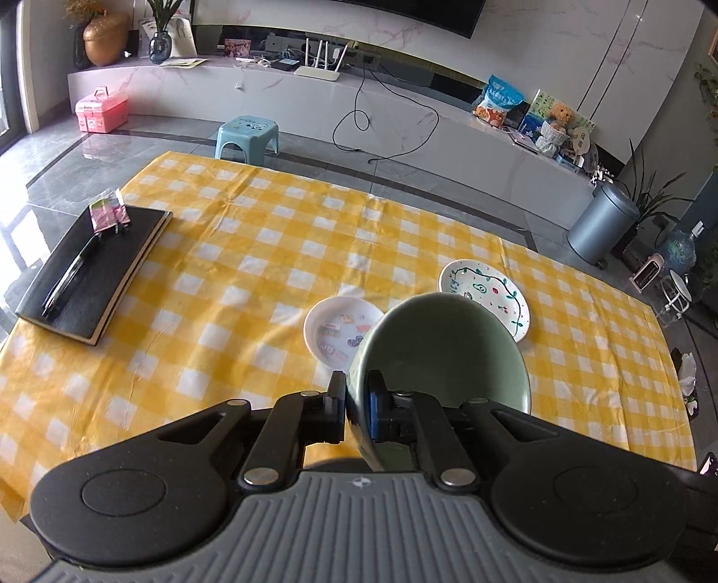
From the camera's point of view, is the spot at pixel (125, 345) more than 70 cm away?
no
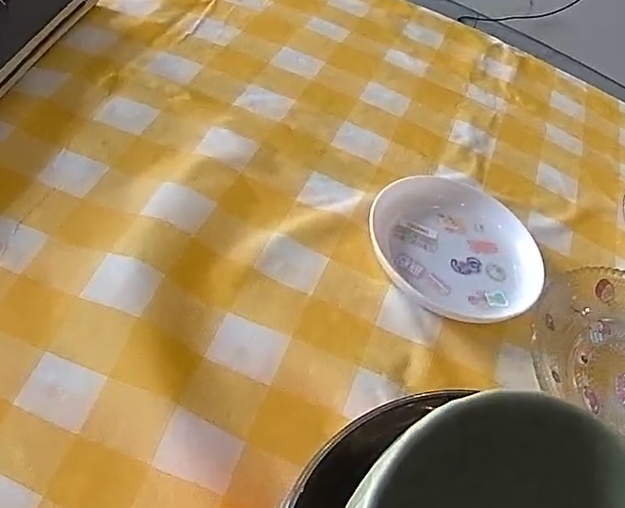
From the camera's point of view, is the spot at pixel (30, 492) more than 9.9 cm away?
yes
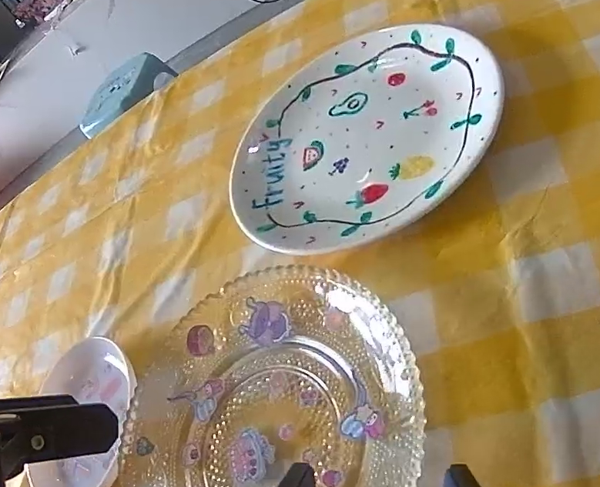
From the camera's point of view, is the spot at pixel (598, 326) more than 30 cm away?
no
